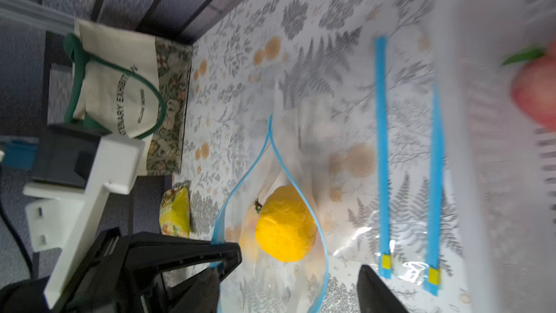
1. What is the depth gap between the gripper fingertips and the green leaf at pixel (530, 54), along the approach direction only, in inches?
4.5 inches
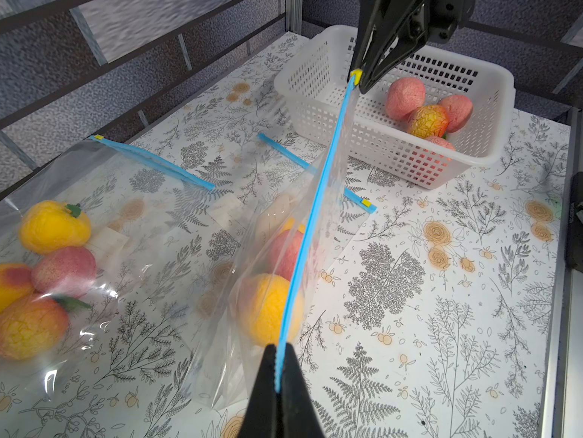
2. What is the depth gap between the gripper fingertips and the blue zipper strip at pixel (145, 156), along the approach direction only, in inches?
15.0 inches
